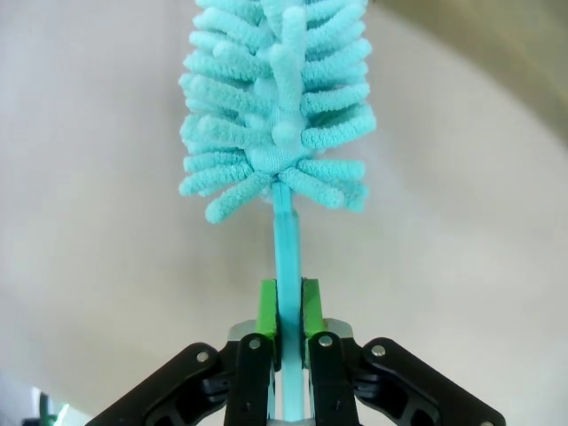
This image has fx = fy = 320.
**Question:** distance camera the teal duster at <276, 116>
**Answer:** That's 11.8 cm.

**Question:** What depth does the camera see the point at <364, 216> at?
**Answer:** I'd say 21.5 cm.

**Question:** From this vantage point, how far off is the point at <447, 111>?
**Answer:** It's roughly 20.0 cm from the lens.

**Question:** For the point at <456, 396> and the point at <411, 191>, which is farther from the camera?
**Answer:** The point at <411, 191> is farther.

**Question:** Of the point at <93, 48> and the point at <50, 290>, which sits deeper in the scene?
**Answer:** The point at <50, 290> is further away.

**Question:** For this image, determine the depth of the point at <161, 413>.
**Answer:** 7.8 cm.

